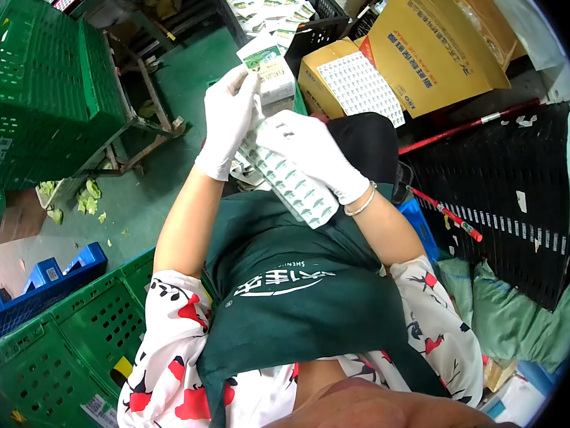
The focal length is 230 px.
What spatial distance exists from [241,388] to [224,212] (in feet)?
1.464

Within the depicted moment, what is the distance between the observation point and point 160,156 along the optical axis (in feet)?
3.597

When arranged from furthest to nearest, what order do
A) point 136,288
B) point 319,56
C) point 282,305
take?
point 319,56 → point 136,288 → point 282,305

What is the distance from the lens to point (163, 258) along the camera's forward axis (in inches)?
11.85

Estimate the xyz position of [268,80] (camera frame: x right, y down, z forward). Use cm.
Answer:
(-1.7, -18.5, 27.6)

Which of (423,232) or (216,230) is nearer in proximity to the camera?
(216,230)

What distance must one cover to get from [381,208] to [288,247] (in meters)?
0.198

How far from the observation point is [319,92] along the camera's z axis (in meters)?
0.742

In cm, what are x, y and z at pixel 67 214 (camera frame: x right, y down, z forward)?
(-154.5, 1.1, 105.4)

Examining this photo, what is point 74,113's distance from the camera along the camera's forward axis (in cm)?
35.6

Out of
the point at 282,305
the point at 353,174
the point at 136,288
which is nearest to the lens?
the point at 282,305

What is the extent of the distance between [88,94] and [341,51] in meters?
0.847

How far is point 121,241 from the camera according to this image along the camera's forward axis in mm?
1154

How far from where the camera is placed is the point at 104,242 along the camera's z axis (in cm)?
112.9

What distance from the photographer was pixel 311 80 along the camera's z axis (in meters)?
0.739

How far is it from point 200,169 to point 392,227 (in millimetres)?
286

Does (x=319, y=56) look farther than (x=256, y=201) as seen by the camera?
Yes

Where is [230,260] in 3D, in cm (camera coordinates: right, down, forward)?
(-13.0, 11.3, 52.5)

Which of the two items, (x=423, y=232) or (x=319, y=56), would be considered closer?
(x=319, y=56)

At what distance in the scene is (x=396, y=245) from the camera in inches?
13.08

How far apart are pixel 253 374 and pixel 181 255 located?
19.8 cm

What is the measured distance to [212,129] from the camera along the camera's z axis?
0.263m

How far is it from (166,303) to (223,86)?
0.963 feet
